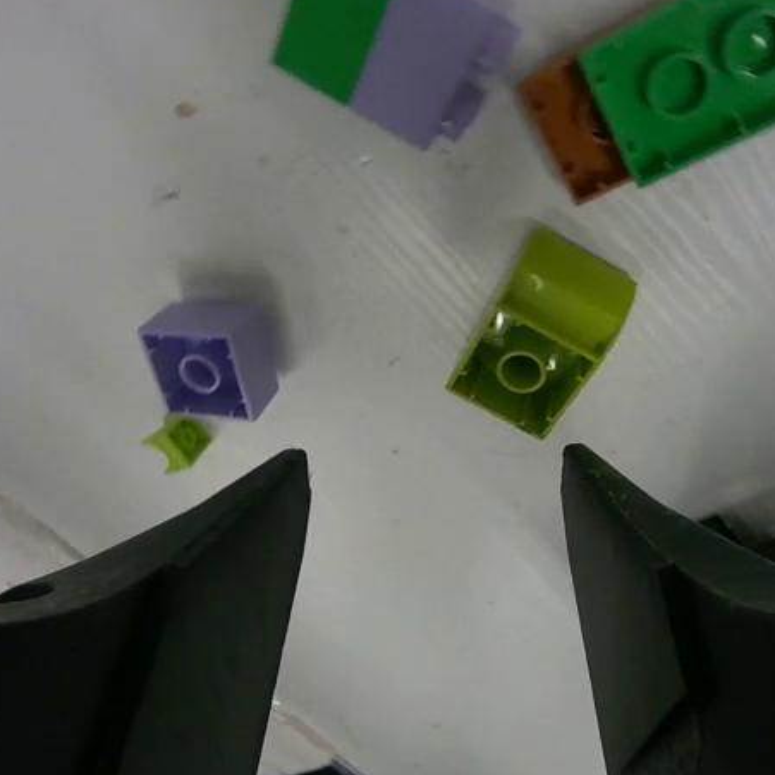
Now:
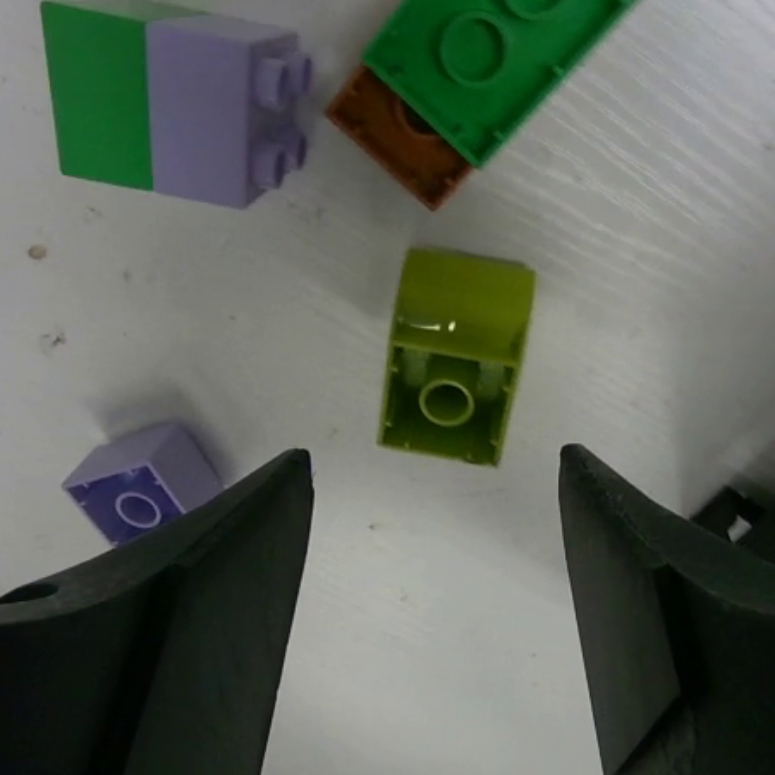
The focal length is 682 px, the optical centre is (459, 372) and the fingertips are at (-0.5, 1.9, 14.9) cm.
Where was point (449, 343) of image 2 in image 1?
[544, 323]
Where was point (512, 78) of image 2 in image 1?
[698, 120]
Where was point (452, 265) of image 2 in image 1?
[570, 256]
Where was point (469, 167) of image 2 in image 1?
[627, 181]
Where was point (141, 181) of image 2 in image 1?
[341, 94]
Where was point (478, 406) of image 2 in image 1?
[546, 383]
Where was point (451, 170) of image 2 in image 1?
[605, 176]
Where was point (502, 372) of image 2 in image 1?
[578, 361]
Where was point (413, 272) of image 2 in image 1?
[534, 251]
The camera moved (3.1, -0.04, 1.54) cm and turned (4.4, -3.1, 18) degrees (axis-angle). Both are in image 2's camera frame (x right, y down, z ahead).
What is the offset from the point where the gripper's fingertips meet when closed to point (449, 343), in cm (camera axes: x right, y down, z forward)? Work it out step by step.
Match in image 1: (544, 323)
Lens distortion: small
Without the rotation = (544, 323) rotated by (-4.4, 3.1, -18) degrees = (569, 345)
Parallax in x = 569 - 449 = 120 px
Pixels from centre = 569 - 459 = 110 px
Depth = (focal length * move right - pixels from centre * move ahead) / parallax = (682 * 3.1 - 110 * 1.54) / 120 = (2114.2 - 169.4) / 120 = 1944.8 / 120 = 16.2 cm
Right of the camera = (x - centre x) * depth / focal length = (449 - 459) * 16.2 / 682 = -0.2 cm
Down from the camera = (y - centre y) * depth / focal length = (343 - 372) * 16.2 / 682 = -0.7 cm
From the fingertips = (right, down, depth) - fingertips = (-0.2, -0.7, 16.2) - (-0.5, 1.9, 14.9) = (0.3, -2.6, 1.3) cm
Is that point where the fingertips would close? no
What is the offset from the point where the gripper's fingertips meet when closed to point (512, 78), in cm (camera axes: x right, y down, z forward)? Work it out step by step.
Match in image 1: (698, 120)
Lens distortion: small
Without the rotation = (698, 120) rotated by (-4.4, 3.1, -18) degrees = (651, 108)
Parallax in x = 651 - 512 = 139 px
Pixels from centre = 651 - 459 = 192 px
Depth = (focal length * move right - pixels from centre * move ahead) / parallax = (682 * 3.1 - 192 * 1.54) / 139 = (2114.2 - 295.68) / 139 = 1818.52 / 139 = 13.1 cm
Right of the camera = (x - centre x) * depth / focal length = (512 - 459) * 13.1 / 682 = 1.0 cm
Down from the camera = (y - centre y) * depth / focal length = (78 - 372) * 13.1 / 682 = -5.6 cm
From the fingertips = (right, down, depth) - fingertips = (1.0, -5.6, 13.1) - (-0.5, 1.9, 14.9) = (1.5, -7.5, -1.8) cm
Is that point where the fingertips would close? no
